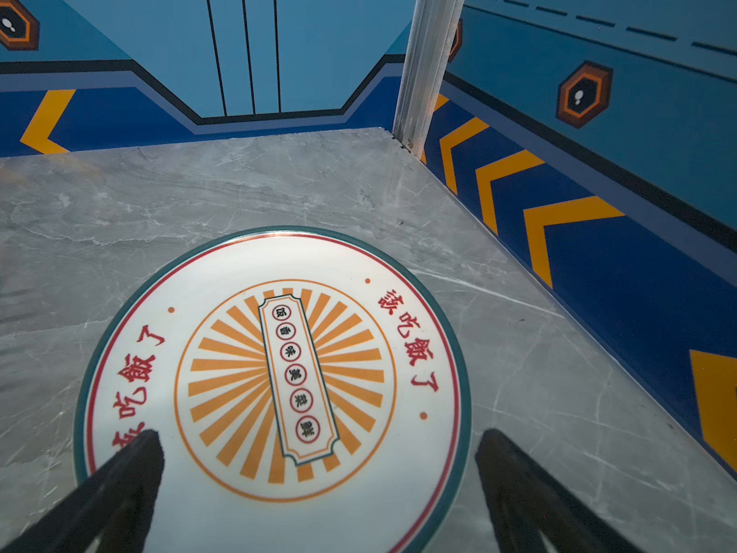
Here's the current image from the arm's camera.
Operator: How long is a straight line from the fingertips to the printed plate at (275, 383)? (Unit: mm)
Robot: 66 mm
